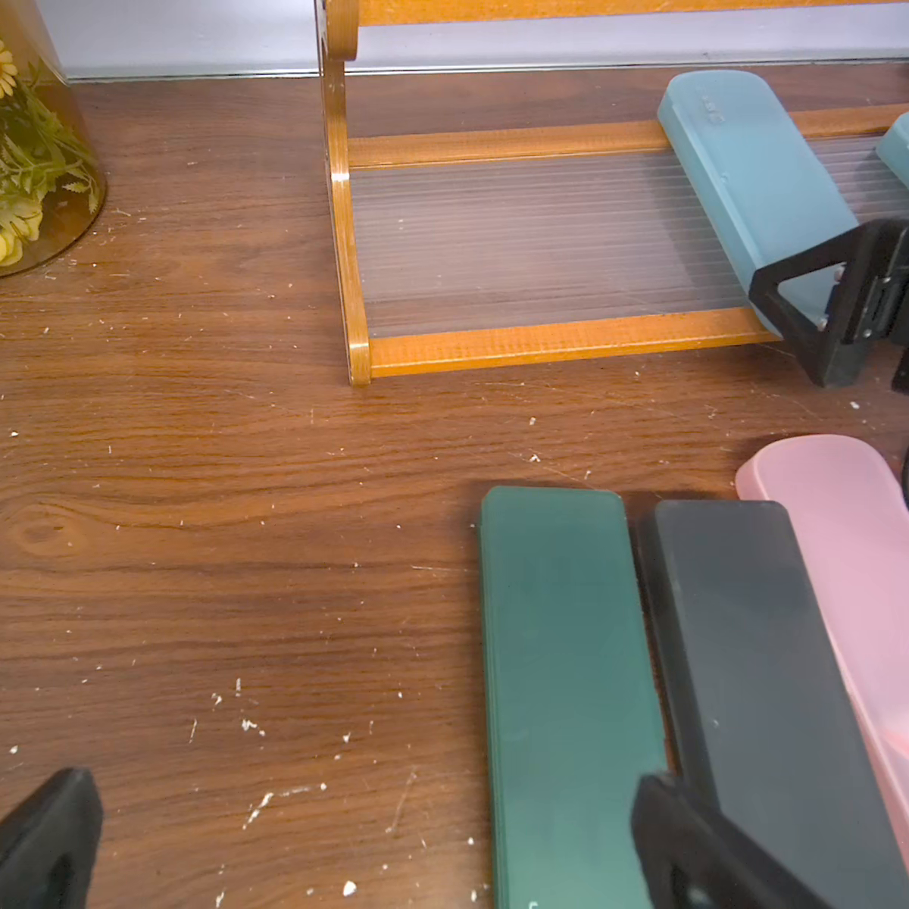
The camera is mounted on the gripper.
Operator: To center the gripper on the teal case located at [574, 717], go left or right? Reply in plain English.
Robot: Measured against the claw, the teal case located at [574, 717] lies right.
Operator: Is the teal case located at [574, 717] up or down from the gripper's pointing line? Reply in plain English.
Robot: To aim directly at the teal case located at [574, 717], the end effector must shift, in its own frame, down.
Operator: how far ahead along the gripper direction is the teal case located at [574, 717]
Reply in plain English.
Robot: Depth-wise, along the approach, the teal case located at [574, 717] lies in front of the fingers by 3.5 in.
